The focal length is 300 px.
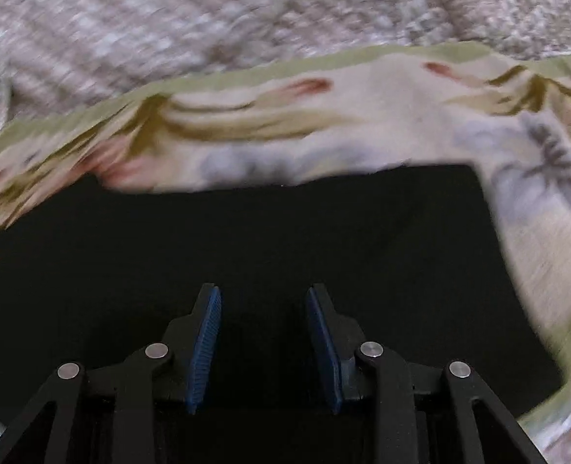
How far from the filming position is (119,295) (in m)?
0.154

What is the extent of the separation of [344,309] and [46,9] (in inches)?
26.09

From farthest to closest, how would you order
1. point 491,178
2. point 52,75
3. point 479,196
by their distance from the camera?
point 52,75 > point 491,178 > point 479,196

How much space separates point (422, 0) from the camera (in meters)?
0.347

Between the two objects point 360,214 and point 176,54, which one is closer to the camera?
point 360,214

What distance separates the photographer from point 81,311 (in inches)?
5.85

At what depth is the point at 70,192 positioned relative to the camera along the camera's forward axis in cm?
22.5

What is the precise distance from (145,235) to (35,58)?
0.529m

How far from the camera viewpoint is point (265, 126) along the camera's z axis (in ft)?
0.925

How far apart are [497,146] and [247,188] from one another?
0.222 metres

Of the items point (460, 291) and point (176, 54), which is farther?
point (176, 54)

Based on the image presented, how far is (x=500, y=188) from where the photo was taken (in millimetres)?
187

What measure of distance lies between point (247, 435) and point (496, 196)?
8.72 inches

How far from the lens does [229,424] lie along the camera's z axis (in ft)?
0.352

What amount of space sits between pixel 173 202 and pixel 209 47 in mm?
340

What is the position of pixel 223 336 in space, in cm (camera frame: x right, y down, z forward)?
(-2.8, 5.0, 13.3)

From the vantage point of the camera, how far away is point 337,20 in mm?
391

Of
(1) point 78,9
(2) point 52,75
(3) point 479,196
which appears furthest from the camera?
(2) point 52,75

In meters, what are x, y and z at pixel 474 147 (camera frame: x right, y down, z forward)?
(0.167, -0.071, 0.219)

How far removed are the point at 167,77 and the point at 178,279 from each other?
41.0cm

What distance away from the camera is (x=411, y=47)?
13.98 inches

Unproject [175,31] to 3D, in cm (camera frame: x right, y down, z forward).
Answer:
(-17.2, -32.1, 37.9)

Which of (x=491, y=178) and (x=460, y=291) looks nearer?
(x=460, y=291)
